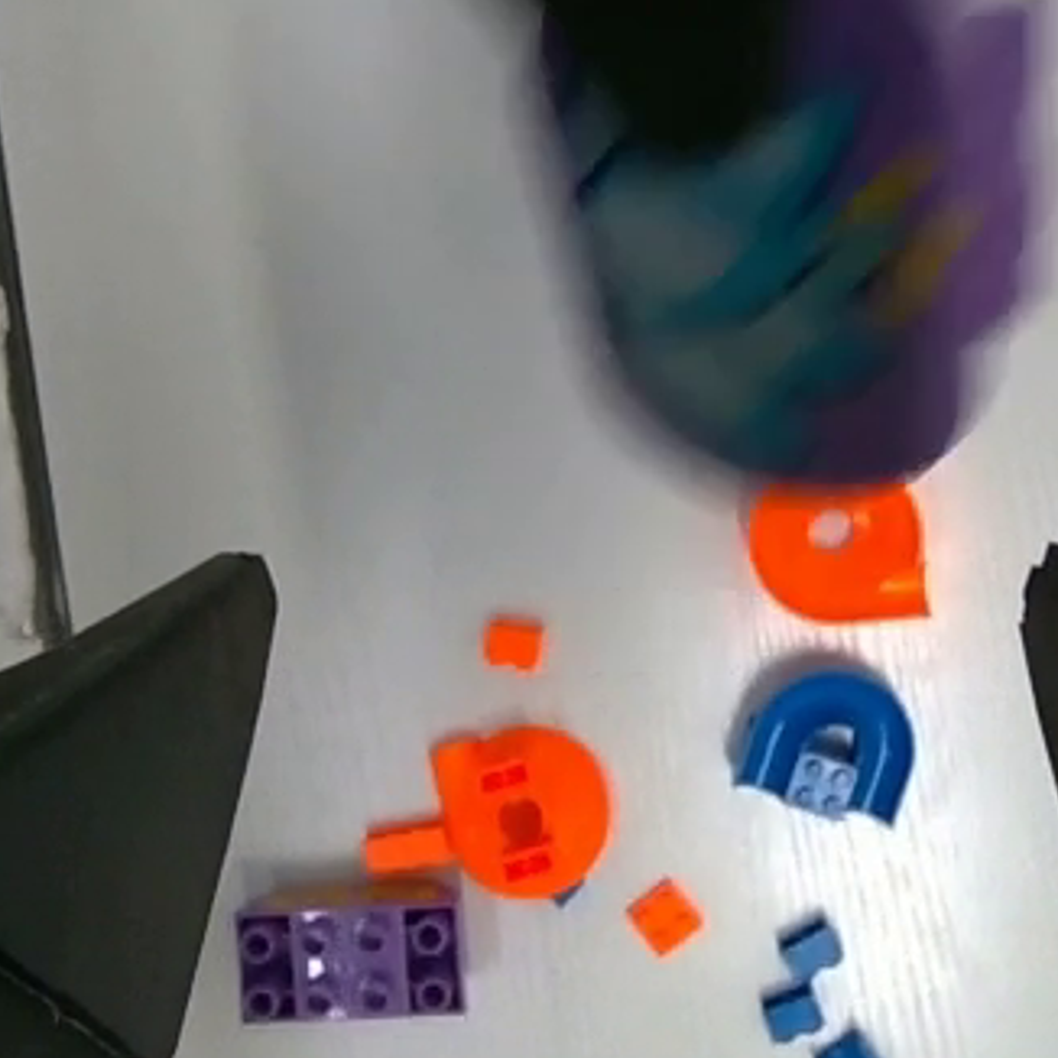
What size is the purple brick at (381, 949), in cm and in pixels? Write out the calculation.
Real size ≈ 5.9 cm
Edges: (241, 958), (459, 945)
Size in pixels = √((459 − 241)² + (958 − 945)²) = 218 px
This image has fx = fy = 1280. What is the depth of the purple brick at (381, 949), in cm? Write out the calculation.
Distance from the camera = focal length × real size ÷ size in pixels = 1280 × 5.9 ÷ 218 = 34.6 cm
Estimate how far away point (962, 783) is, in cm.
36.3
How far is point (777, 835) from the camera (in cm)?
36.5
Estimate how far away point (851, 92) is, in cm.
10.2
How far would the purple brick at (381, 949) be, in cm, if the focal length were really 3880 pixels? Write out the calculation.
Distance from the camera = focal length × real size ÷ size in pixels = 3880 × 5.9 ÷ 218 = 105.0 cm
